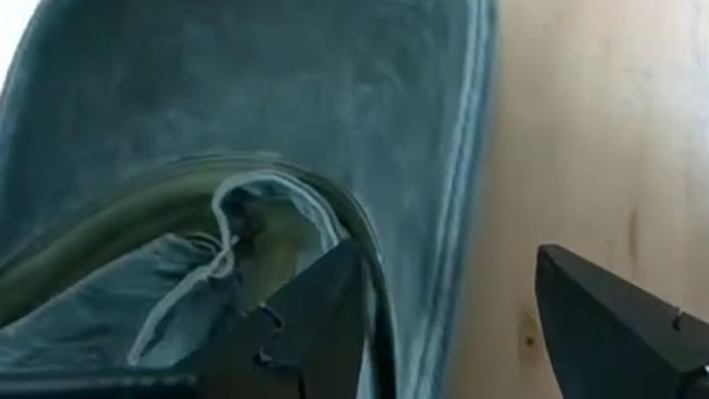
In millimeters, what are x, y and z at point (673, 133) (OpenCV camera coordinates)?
(87, -18, 137)

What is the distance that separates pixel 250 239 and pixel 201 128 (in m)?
0.042

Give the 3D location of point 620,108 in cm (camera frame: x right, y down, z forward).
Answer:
(7.5, -2.6, 14.4)

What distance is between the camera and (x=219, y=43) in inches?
7.30

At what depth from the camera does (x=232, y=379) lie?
46 millimetres

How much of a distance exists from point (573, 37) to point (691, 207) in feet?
0.191

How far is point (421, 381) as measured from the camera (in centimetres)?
13.2

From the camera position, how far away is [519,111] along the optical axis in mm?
158

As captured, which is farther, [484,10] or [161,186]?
[161,186]

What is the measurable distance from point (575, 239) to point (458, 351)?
5.2cm

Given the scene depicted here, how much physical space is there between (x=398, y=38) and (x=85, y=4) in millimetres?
102

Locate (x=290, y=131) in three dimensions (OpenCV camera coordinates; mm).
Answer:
(-21, -23, 179)

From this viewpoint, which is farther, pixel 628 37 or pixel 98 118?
pixel 98 118

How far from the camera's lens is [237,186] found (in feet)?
0.584

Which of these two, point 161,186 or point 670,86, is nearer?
point 670,86

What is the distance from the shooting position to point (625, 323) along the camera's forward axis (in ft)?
0.227

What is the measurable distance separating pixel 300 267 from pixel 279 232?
14 millimetres

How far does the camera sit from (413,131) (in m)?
0.156

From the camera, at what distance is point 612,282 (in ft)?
0.272

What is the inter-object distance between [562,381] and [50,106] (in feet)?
0.564

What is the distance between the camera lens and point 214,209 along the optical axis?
179 millimetres
